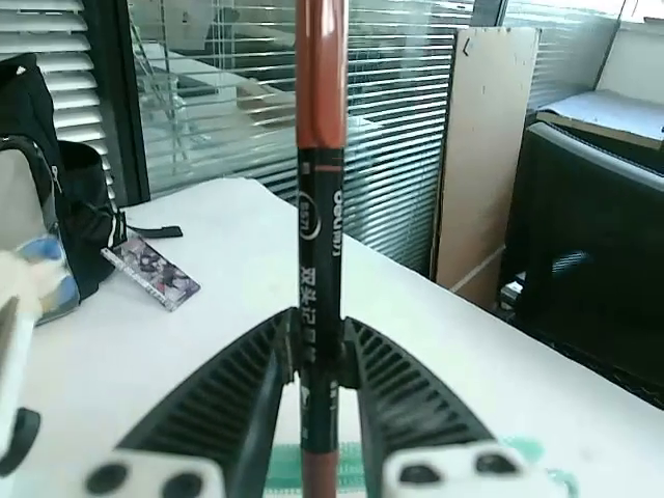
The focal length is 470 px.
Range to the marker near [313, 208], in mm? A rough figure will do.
122 millimeters.
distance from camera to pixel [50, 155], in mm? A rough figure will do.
422 millimeters.
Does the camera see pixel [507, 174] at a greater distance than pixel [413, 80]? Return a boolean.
True
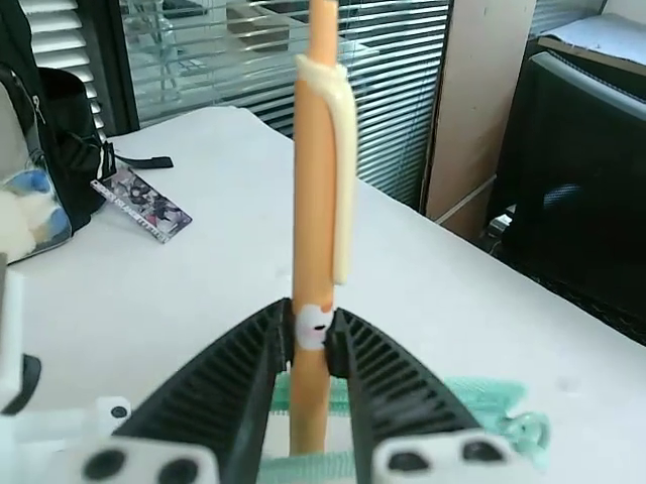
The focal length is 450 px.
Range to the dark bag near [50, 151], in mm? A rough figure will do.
423 millimeters.
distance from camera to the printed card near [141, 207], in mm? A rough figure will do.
503 millimeters.
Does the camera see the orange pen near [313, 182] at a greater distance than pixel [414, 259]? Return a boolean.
False
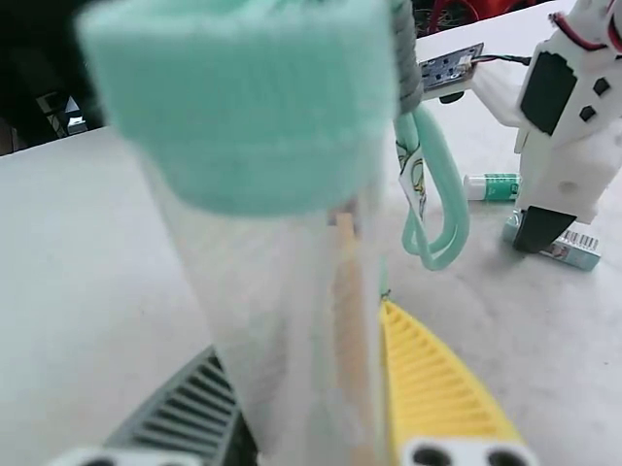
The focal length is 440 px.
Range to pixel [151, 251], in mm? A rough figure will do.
325 millimeters.
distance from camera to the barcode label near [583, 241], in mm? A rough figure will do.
284 millimeters.
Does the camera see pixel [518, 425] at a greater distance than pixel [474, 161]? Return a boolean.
False
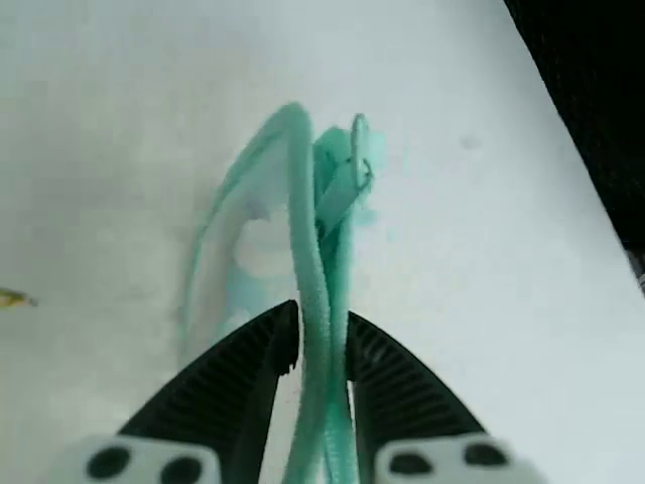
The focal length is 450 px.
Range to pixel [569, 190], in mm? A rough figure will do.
414 millimeters.
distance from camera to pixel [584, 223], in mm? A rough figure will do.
417 millimeters.
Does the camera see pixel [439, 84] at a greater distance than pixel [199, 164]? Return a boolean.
True
